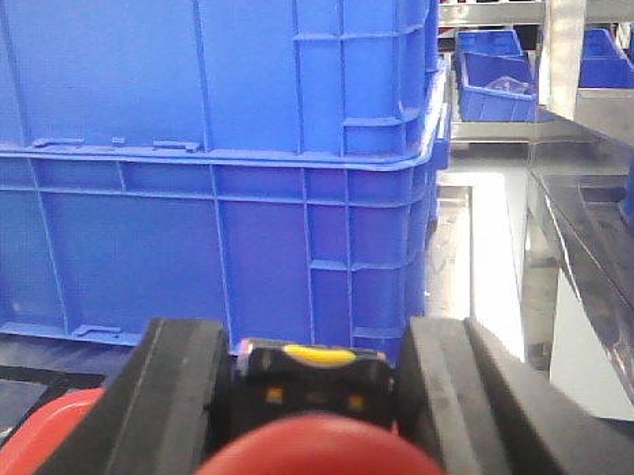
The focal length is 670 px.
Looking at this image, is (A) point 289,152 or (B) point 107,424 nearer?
(B) point 107,424

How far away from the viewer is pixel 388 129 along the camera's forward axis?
1.391 ft

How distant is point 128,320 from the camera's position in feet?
1.766

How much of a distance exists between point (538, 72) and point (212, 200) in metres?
0.416

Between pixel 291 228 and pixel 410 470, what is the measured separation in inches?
15.53

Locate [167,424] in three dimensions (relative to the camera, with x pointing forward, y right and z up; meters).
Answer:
(0.091, -0.020, -0.025)

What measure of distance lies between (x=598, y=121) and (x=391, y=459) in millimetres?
700

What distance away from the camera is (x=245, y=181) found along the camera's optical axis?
45.7cm

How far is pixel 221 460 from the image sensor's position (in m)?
0.074

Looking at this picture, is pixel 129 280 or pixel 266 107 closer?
pixel 266 107

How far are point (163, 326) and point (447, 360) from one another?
46mm

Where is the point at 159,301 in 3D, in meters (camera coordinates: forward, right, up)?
(0.523, -0.121, -0.050)

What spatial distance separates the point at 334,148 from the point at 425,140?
60 millimetres

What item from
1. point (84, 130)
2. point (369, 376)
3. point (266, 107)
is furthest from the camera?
point (84, 130)

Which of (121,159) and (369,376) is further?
(121,159)

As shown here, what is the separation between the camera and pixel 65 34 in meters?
0.440

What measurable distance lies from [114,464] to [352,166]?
356mm

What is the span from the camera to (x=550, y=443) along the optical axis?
0.081 metres

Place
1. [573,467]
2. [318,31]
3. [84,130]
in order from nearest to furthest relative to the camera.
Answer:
[573,467]
[318,31]
[84,130]

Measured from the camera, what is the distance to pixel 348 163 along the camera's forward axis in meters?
0.429

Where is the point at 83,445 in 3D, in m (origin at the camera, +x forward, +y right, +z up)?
(0.085, -0.029, -0.025)

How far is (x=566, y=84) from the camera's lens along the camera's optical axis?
0.682m

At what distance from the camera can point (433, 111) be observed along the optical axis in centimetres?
48.4
